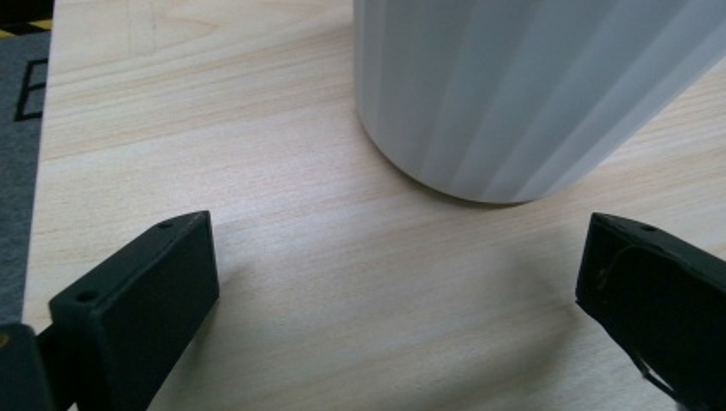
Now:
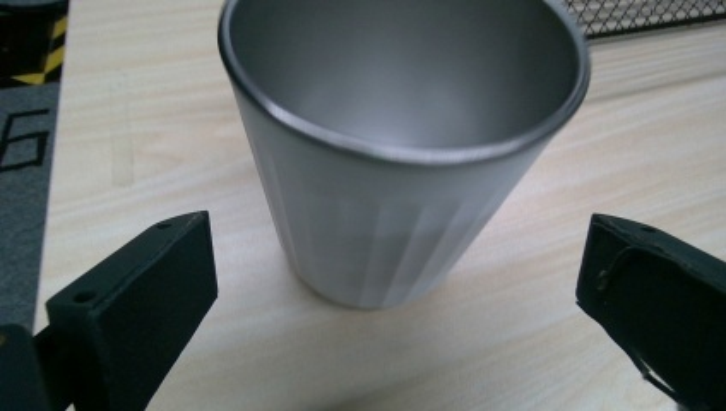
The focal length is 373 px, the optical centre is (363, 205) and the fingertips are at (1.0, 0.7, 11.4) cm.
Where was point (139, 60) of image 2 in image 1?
out of view
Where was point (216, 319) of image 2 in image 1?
[274, 215]
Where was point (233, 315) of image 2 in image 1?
[297, 211]
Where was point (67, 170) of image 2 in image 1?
[71, 36]
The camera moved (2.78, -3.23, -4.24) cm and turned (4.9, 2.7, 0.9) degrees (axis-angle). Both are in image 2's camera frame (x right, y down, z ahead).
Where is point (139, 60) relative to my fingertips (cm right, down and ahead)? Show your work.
Match in image 1: out of view, so can't triangulate
Estimated depth ≈ 22.4 cm
Right of the camera ≈ -13.6 cm
Down from the camera ≈ -8.8 cm
Offset = (right, down, depth) - fingertips = (-13.6, -8.8, 22.4) - (1.0, 0.7, 11.4) = (-14.6, -9.5, 11.0) cm
Would closing now pinch that exact spot? no
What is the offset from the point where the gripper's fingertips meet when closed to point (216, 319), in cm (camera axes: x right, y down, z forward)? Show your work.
Match in image 1: (274, 215)
Lens distortion: small
Corrected for the turn = (274, 215) rotated by (-4.9, -2.7, -0.9) degrees = (255, 249)
Disparity in y = 249 - 319 = -70 px
Pixels from centre = 249 - 205 = 44 px
Depth = (focal length * move down - pixels from centre * move ahead) / disparity = (373 * (-3.23) - 44 * (-4.24)) / (-70) = (-1204.79 - (-186.56)) / (-70) = -1018.23 / (-70) = 14.5 cm
Right of the camera = (x - centre x) * depth / focal length = (216 - 363) * 14.5 / 373 = -5.7 cm
Down from the camera = (y - centre y) * depth / focal length = (319 - 205) * 14.5 / 373 = 4.4 cm
Offset = (right, down, depth) - fingertips = (-5.7, 4.4, 14.5) - (1.0, 0.7, 11.4) = (-6.7, 3.7, 3.1) cm
Would closing now pinch that exact spot? no
